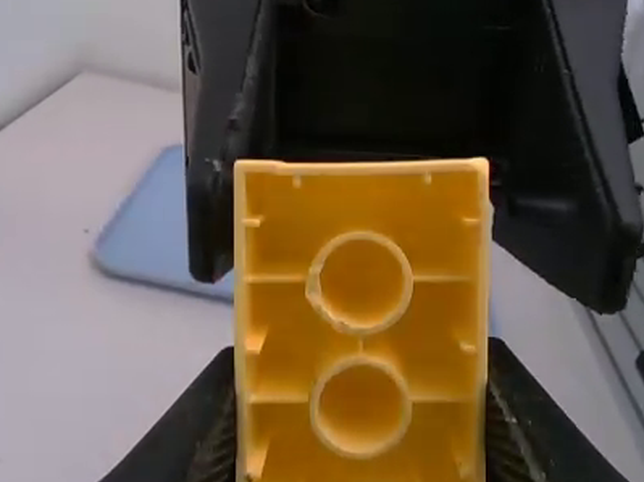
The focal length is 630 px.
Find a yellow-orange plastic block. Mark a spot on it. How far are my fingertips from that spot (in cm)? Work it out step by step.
Where the fingertips would meet: pixel (360, 378), depth ~ 9.5 cm
Yellow-orange plastic block: pixel (363, 257), depth ~ 8.0 cm
Ahead = object depth - fingertip depth = 8.0 - 9.5 = -1.5 cm
Right of the fingertips ~ 0.0 cm
Down from the fingertips ~ -2.1 cm
Total distance = sqrt(ahead**2 + right**2 + down**2) = sqrt((-1.5)**2 + 0.0**2 + (-2.1)**2) = 2.6 cm
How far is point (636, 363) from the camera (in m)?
0.57
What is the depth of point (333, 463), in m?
0.08
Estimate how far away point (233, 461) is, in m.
0.08
